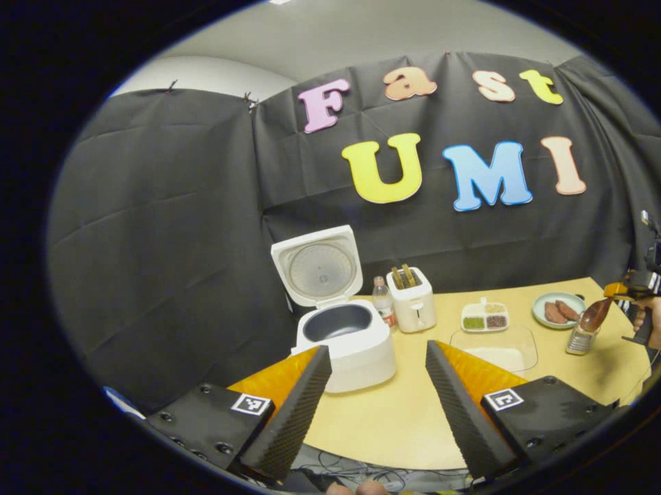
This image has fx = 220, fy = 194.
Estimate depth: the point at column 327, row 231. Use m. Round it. Roughly 0.65 m from the viewpoint.
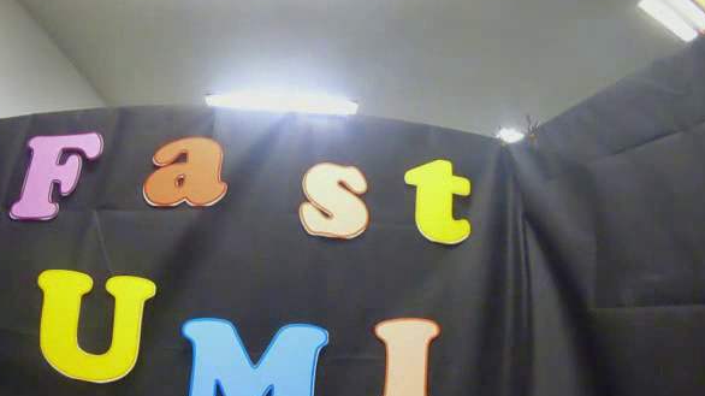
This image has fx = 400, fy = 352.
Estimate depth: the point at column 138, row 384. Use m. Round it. Roughly 0.70 m from the viewpoint.
